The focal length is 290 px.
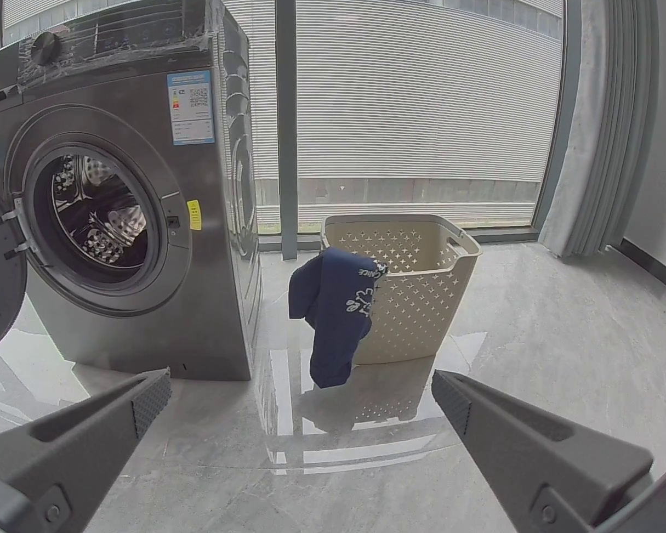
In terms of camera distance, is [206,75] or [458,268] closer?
[206,75]

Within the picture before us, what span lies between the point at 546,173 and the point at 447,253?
117.4 centimetres

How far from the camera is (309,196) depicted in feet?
4.123

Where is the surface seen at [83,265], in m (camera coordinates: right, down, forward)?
(-0.573, 0.015, 0.509)

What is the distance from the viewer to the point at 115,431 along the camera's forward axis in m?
0.062

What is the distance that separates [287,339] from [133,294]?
47.2 cm

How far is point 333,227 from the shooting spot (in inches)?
31.60

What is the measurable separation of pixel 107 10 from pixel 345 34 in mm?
953

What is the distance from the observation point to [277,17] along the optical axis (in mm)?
733

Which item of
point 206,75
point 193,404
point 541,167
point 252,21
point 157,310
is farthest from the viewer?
point 541,167

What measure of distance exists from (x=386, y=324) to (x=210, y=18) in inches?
28.45

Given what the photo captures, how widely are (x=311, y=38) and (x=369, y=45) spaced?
9.55 inches

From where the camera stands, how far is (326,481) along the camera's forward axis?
526 mm

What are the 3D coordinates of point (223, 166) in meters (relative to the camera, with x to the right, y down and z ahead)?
(-0.172, -0.157, 0.412)

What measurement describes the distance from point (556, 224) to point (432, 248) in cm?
99.6

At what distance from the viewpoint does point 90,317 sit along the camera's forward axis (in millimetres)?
536

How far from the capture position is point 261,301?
933 mm

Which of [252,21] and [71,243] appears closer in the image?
[71,243]

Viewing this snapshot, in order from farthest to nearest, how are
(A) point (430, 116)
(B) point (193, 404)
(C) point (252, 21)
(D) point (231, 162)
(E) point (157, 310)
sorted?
(A) point (430, 116), (C) point (252, 21), (B) point (193, 404), (E) point (157, 310), (D) point (231, 162)

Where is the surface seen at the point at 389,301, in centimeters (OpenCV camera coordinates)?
(13.3, 8.3, 67.5)

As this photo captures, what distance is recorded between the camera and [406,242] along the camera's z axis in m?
0.870

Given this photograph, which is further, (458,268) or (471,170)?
(471,170)

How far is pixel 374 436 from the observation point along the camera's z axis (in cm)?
62.0
